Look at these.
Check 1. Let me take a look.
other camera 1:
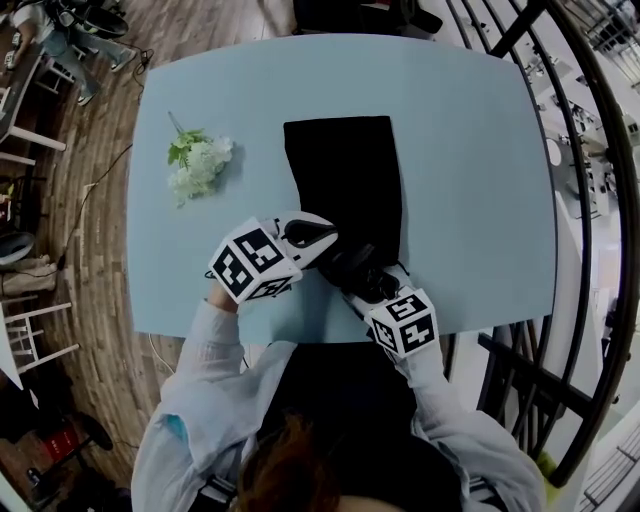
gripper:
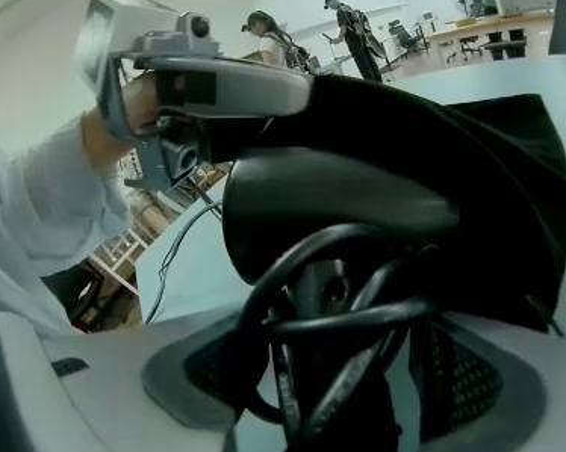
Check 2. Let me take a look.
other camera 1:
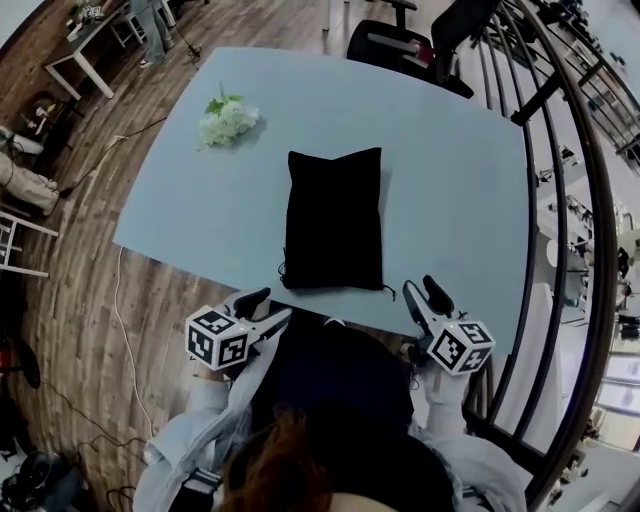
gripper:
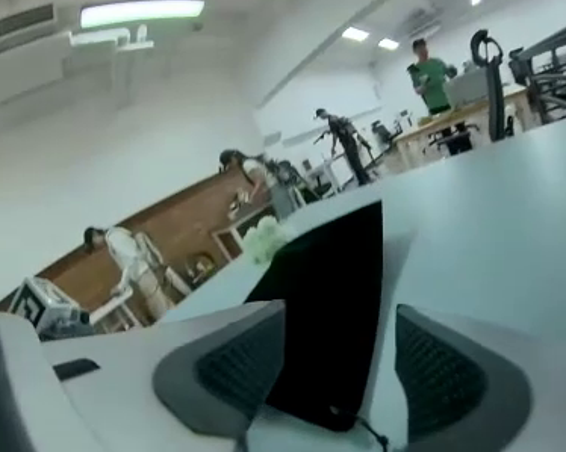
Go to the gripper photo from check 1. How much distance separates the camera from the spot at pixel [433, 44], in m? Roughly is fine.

1.13 metres or so.

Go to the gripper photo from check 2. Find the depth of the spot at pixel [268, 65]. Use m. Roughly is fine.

Around 2.87 metres.

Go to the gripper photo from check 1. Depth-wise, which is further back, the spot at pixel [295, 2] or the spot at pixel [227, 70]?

The spot at pixel [295, 2] is farther.

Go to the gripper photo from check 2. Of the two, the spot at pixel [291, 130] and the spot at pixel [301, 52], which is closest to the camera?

The closer one is the spot at pixel [301, 52].

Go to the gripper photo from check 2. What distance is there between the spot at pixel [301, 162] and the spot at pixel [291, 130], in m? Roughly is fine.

They're about 0.62 metres apart.

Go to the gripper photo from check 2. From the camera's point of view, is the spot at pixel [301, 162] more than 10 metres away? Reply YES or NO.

NO

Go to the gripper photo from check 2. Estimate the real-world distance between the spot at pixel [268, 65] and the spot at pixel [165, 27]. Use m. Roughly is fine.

Around 1.46 metres, point to point.

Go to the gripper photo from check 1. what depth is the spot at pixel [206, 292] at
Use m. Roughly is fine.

I'd estimate 0.28 metres.

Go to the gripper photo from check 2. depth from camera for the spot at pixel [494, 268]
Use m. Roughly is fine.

The spot at pixel [494, 268] sits about 0.18 metres away.

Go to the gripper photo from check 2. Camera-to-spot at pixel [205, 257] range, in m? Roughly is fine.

About 3.02 metres.

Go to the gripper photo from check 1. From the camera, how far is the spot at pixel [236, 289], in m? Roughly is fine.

Somewhere near 0.25 metres.

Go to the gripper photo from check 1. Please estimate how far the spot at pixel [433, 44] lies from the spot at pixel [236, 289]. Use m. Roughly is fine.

They're about 2.00 metres apart.

